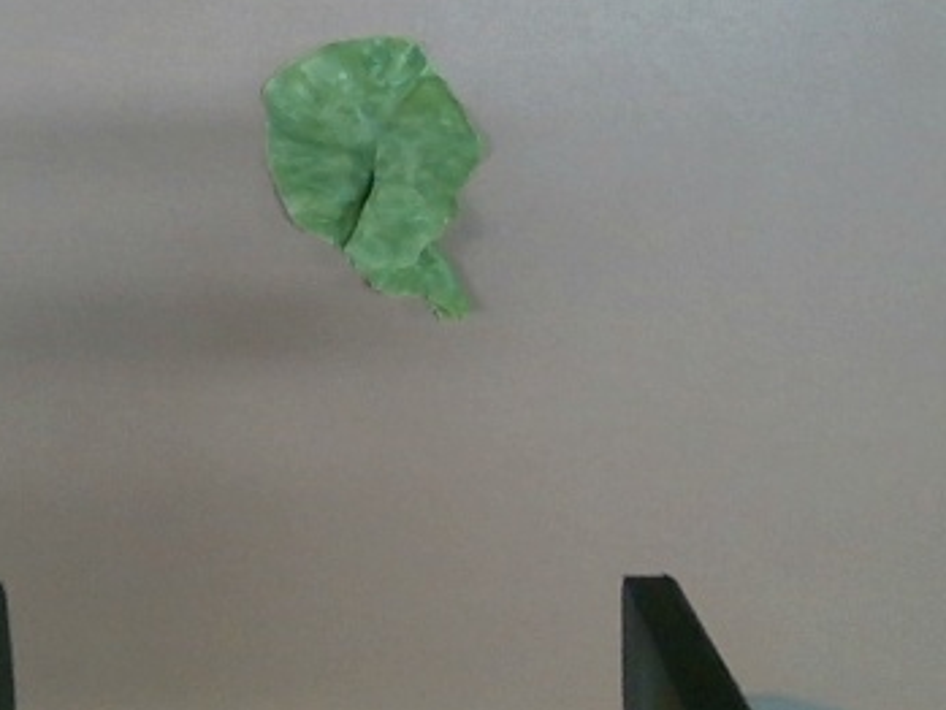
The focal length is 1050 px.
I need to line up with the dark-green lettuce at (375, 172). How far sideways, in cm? 0.8 to the right
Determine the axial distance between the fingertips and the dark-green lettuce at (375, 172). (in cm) 35.4
